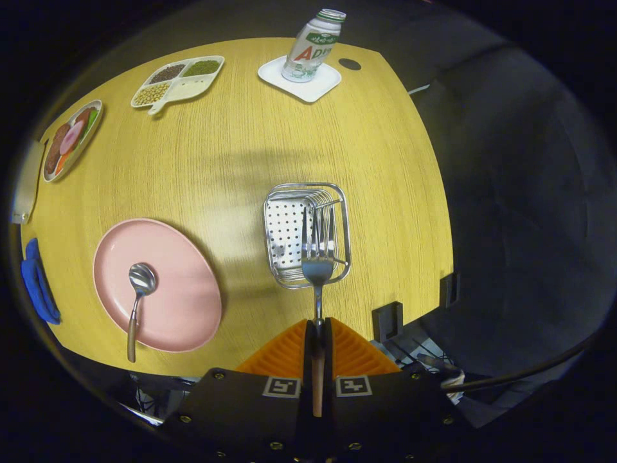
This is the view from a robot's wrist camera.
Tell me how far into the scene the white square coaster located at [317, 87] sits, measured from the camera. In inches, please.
It's roughly 11.8 inches from the lens.

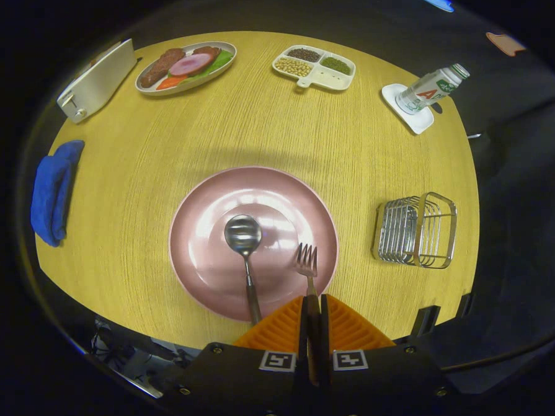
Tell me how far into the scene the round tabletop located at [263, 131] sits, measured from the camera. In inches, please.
It's roughly 10.9 inches from the lens.

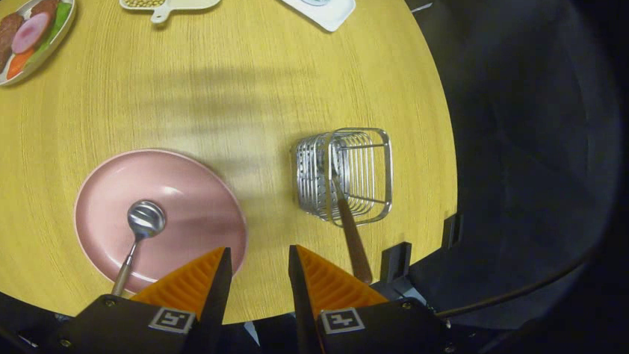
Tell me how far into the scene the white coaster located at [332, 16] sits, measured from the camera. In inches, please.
It's roughly 12.8 inches from the lens.

